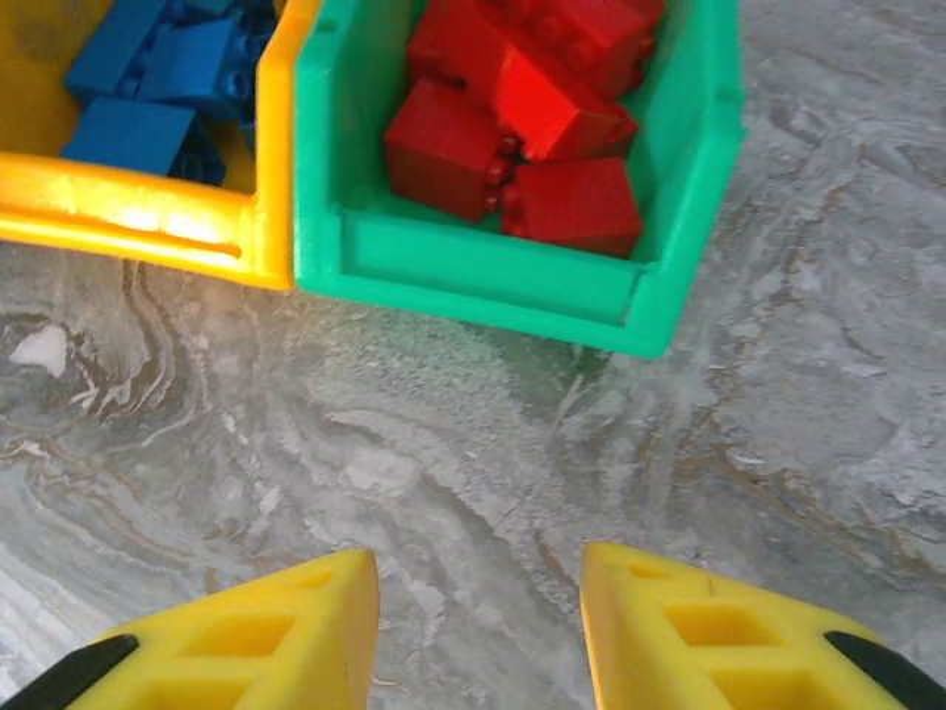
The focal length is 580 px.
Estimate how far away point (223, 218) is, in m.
0.181
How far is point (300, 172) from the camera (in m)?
0.167
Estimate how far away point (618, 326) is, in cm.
17.9
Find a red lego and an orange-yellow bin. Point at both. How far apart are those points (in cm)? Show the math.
Red lego: at (580, 206), depth ≈ 19.4 cm
Orange-yellow bin: at (231, 230), depth ≈ 18.1 cm
Gap across the image ≈ 11.3 cm
Depth gap = 19.4 - 18.1 = 1.3 cm
Total distance = sqrt(gap across the image^2 + depth gap^2) = sqrt(11.3^2 + 1.3^2) = 11.4 cm
